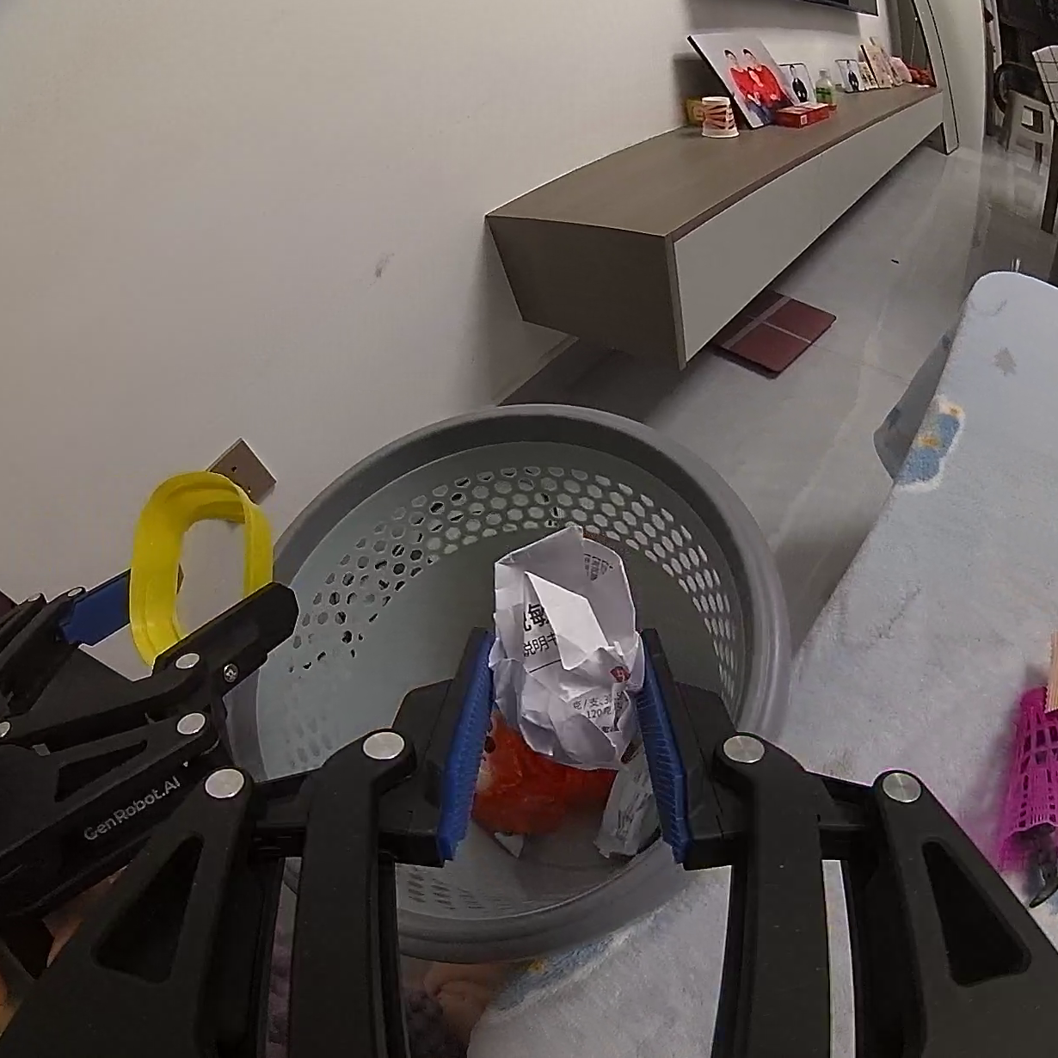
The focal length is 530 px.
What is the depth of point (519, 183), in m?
0.696
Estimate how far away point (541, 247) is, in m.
0.671
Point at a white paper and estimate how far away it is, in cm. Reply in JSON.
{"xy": [567, 655], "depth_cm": 10.3}
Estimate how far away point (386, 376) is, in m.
0.711
